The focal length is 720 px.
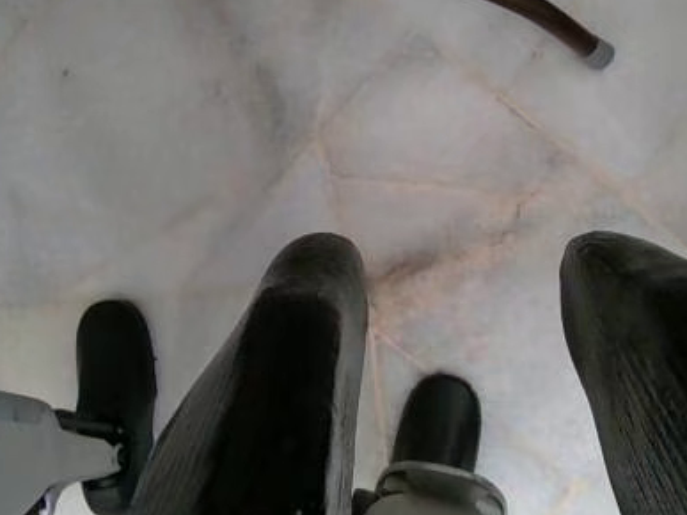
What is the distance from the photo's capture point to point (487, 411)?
64.3 centimetres

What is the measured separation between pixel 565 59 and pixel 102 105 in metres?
0.46

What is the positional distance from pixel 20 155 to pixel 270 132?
25.7 centimetres

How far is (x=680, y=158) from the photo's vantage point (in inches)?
25.17

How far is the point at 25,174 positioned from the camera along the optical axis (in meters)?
0.72

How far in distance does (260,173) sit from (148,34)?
188mm

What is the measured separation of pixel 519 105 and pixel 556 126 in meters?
0.04

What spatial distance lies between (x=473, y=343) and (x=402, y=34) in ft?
0.99

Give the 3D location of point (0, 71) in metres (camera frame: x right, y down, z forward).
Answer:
(-0.352, -0.191, 0.736)

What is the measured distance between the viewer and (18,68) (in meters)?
0.73

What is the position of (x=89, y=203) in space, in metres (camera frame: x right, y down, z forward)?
(-0.250, -0.054, 0.711)

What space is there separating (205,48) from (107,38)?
0.342 feet

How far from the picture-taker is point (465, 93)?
26.34 inches

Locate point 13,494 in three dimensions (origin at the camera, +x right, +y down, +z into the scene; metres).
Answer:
(-0.204, 0.146, 0.458)

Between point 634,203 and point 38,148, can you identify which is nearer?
point 634,203

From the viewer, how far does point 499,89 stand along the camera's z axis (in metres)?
0.67

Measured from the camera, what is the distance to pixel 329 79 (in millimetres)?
689

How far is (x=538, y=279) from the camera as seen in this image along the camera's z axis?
2.118ft

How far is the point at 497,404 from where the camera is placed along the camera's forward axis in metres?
0.64
